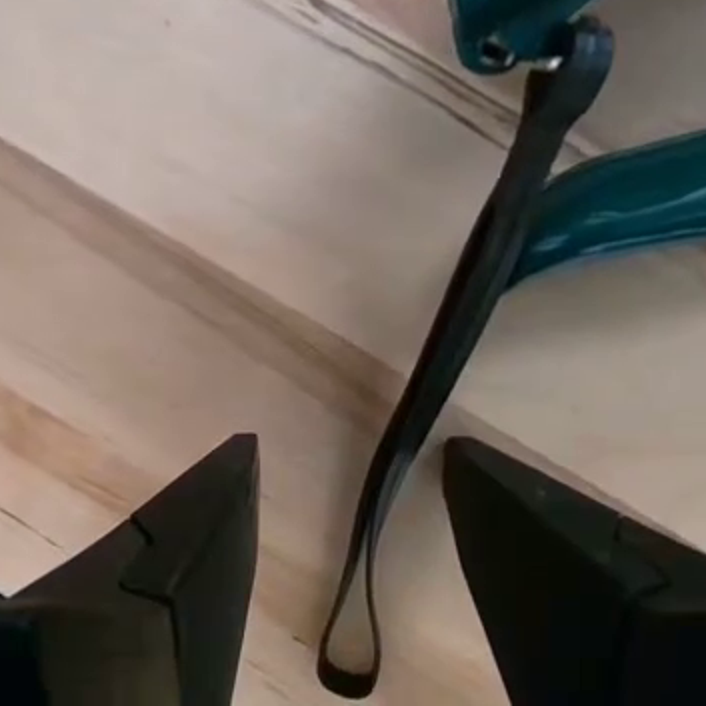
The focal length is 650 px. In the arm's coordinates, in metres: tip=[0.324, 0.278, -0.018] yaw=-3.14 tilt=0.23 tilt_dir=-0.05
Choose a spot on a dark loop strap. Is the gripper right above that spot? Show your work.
Dark loop strap: pixel (441, 387)
Spot straight below the gripper: (366, 457)
Gap right in the picture ≈ 0.011 m
Gap up in the picture ≈ 0.018 m
Picture right, in the arm's axes = (cos(yaw), sin(yaw)) = (cos(-3.14), sin(-3.14)) = (-1.000, -0.002)
Picture up, in the arm's axes = (-sin(yaw), cos(yaw)) = (0.002, -1.000)
Move = gap right × picture right + gap up × picture up = 0.011 × (-1.000, -0.002) + 0.018 × (0.002, -1.000) = (-0.011, -0.018) m
Target = tip + move = (0.324, 0.278) + (-0.011, -0.018) = (0.313, 0.260) m
Length of the move = √((-0.011)² + (-0.018)²) = 0.021 m
Lined up (within 0.02 m)? 0.021 ≥ 0.02, so no
